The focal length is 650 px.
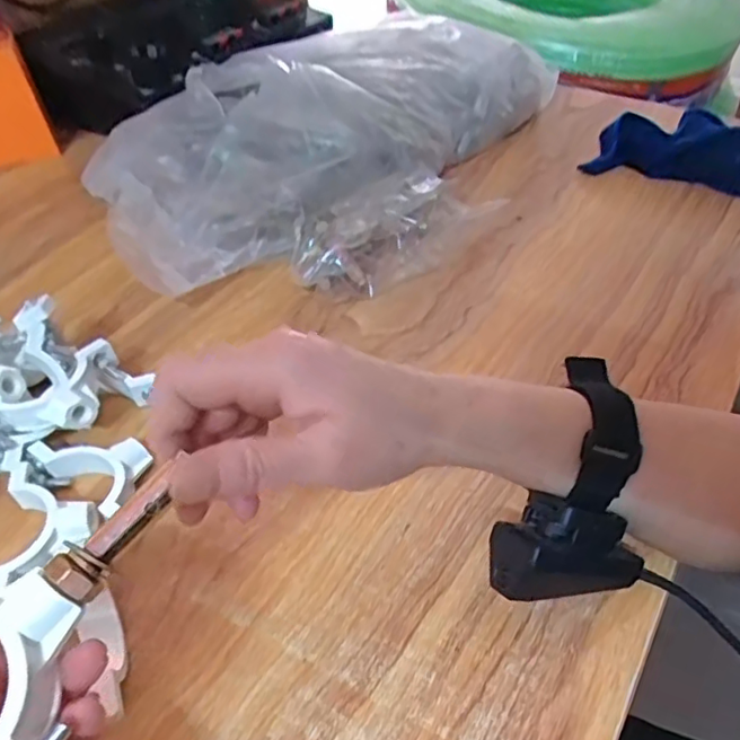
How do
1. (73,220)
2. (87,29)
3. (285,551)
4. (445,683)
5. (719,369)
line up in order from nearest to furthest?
1. (445,683)
2. (285,551)
3. (719,369)
4. (73,220)
5. (87,29)

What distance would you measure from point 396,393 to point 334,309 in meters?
0.254

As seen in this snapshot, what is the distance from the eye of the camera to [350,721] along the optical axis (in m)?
0.273

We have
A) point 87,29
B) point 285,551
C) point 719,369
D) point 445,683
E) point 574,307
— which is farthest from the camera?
point 87,29

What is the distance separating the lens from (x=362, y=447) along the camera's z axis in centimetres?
22.6

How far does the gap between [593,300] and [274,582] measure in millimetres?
311

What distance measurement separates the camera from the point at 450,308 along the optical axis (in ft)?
1.573

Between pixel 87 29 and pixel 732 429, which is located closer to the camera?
pixel 732 429

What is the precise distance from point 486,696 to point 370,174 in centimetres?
43.1

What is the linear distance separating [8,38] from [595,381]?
64.8 centimetres

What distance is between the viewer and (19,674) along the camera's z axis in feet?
0.632

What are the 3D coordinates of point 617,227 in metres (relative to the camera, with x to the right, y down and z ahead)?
(0.215, -0.122, 0.560)

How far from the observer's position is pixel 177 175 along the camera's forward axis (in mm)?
575

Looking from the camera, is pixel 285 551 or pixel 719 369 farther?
pixel 719 369

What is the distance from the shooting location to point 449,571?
0.323 meters

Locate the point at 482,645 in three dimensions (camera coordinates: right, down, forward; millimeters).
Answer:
(53, 131, 292)

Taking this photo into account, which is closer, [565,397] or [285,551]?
[565,397]

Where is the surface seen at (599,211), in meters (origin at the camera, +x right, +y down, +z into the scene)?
(0.206, -0.140, 0.582)

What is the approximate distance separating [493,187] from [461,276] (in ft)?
0.507

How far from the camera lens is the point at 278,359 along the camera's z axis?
0.758 feet

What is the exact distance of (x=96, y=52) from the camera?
2.340 feet

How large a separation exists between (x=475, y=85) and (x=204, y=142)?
0.248m

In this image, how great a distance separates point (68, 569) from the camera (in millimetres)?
209
